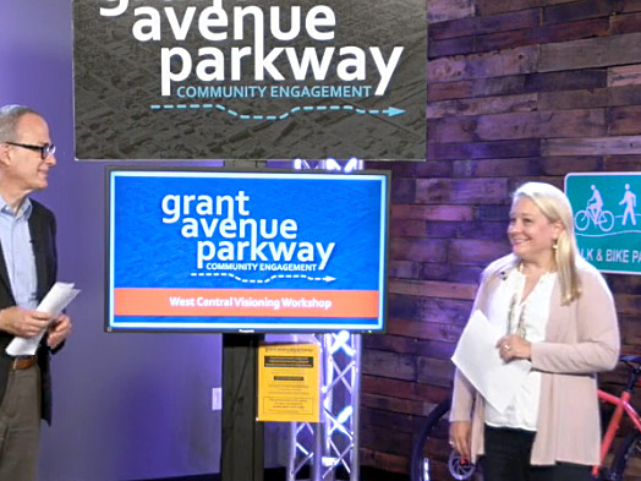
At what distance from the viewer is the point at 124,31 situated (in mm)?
2889

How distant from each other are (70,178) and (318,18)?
3441mm

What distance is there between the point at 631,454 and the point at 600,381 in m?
0.42

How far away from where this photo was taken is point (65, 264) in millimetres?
6120

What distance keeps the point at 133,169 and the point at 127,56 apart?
0.28 metres

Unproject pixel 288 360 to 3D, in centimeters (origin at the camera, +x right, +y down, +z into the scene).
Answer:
(-8, 30, 303)

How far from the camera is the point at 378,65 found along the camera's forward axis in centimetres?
292

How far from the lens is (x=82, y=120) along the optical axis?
2.89 metres

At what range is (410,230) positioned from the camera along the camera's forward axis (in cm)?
650

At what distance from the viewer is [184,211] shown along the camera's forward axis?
9.39 ft

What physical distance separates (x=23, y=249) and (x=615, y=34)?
329 cm

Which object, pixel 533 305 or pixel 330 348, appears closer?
pixel 533 305

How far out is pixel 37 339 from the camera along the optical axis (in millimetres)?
3264

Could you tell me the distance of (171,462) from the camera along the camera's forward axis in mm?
6520

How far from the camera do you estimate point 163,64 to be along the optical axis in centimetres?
289

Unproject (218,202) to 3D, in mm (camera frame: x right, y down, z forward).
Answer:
(-240, -89, 2866)

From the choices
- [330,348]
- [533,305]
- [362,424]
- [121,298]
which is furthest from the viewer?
[362,424]

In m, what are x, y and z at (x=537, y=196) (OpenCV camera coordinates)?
(0.59, -0.12, 3.35)

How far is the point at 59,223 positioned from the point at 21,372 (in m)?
2.82

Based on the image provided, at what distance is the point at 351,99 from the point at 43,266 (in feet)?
3.50

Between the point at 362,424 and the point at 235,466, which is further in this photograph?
the point at 362,424

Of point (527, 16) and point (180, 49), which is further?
point (527, 16)

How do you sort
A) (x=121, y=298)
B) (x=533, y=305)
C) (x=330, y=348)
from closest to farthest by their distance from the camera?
1. (x=121, y=298)
2. (x=533, y=305)
3. (x=330, y=348)
